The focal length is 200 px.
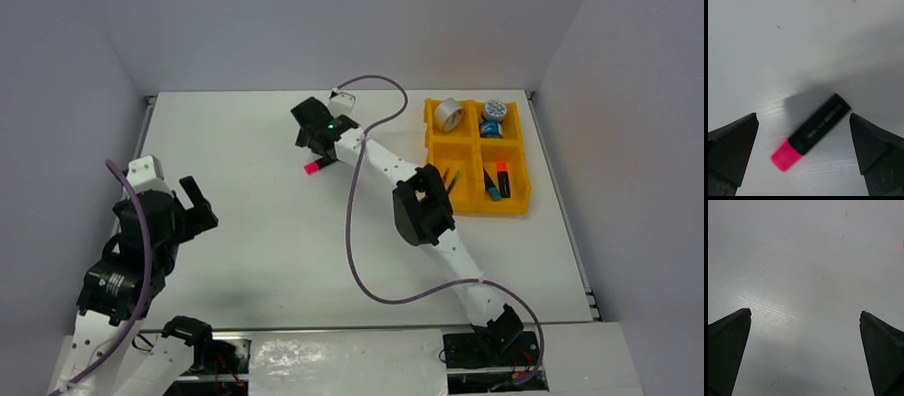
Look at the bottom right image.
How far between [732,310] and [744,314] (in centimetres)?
24.5

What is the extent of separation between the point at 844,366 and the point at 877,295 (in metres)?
0.157

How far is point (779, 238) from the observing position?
0.402 m

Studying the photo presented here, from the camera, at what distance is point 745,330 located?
0.463 ft

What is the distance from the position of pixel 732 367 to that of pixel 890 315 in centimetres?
36.0

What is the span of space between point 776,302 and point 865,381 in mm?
224

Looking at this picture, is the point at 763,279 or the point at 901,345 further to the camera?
the point at 763,279

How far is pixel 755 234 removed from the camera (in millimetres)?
396

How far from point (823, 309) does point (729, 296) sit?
175mm

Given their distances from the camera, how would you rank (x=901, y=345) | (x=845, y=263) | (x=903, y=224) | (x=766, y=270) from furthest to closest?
1. (x=903, y=224)
2. (x=845, y=263)
3. (x=766, y=270)
4. (x=901, y=345)

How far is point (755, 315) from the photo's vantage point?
1.217 ft

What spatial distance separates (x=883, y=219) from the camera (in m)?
0.444

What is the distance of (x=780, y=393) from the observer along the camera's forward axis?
0.355 meters

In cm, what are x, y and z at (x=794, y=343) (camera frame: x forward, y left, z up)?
(37.2, 2.0, -8.3)

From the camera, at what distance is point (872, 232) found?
1.426ft

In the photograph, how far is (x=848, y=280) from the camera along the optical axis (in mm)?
408

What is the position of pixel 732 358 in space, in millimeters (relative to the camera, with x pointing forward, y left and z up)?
(121, 43, -36)

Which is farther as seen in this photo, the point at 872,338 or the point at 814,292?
the point at 814,292

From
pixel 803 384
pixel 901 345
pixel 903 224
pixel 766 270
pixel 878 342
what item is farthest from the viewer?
pixel 903 224

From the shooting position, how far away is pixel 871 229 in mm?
436

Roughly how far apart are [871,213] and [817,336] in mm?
297

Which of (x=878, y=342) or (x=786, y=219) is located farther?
(x=786, y=219)

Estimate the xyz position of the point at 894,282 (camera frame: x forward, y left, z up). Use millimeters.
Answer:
(422, -189, 33)
